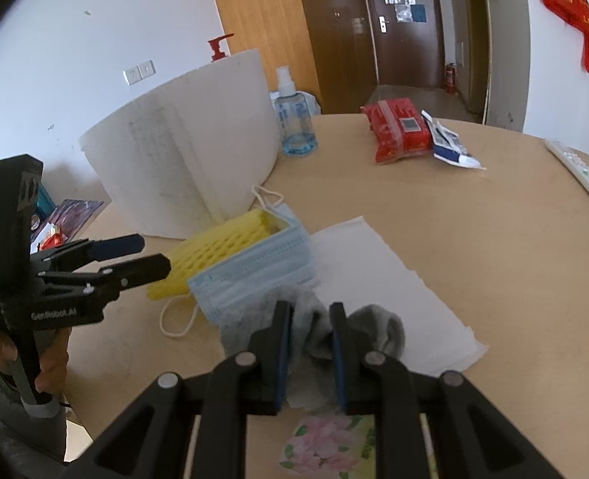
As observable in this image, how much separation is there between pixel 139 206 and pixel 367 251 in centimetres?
24.1

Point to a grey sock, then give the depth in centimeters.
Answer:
[376, 327], 11.7 centimeters

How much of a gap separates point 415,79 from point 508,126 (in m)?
2.395

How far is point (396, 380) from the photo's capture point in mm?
62

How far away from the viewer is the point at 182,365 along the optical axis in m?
0.163

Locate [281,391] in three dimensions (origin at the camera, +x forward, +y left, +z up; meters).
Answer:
(0.068, 0.005, -0.045)

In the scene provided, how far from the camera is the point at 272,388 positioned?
67 millimetres

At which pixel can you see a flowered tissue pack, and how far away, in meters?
(329, 454), 0.085 meters

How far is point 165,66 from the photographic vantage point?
102.5 cm

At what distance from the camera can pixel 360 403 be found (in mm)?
61

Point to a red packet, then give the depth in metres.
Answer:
(397, 128), 0.274 metres

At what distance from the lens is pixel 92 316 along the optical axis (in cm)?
12.2

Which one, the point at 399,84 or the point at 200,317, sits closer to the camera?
the point at 200,317

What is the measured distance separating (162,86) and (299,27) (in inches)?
60.16

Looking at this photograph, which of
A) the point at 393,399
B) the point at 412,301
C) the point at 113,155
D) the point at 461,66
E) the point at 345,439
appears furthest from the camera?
the point at 461,66

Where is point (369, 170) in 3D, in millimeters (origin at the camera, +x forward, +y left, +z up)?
(285, -87, 81)

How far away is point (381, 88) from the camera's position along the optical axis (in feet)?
9.838

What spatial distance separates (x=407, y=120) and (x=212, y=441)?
0.344m

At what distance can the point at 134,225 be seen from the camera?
0.951ft

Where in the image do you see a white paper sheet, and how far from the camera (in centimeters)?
(376, 276), 18.0 centimeters

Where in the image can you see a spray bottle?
(294, 120)

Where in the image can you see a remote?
(587, 175)

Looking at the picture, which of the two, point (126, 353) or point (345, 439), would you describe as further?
point (126, 353)
